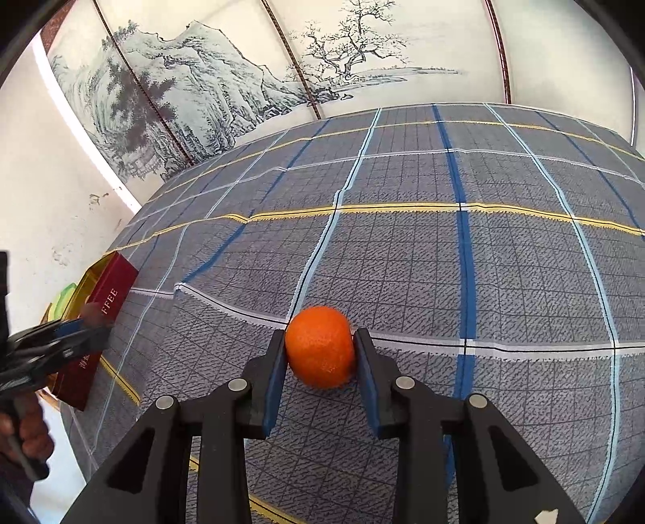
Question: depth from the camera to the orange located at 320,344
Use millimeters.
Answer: The camera is 96 mm from the orange located at 320,344.

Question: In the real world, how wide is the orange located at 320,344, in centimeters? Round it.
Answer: Looks like 3 cm.

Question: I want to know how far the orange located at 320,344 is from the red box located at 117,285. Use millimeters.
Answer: That's roughly 334 mm.

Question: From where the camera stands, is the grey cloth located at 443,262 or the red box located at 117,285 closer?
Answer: The grey cloth sits closer.

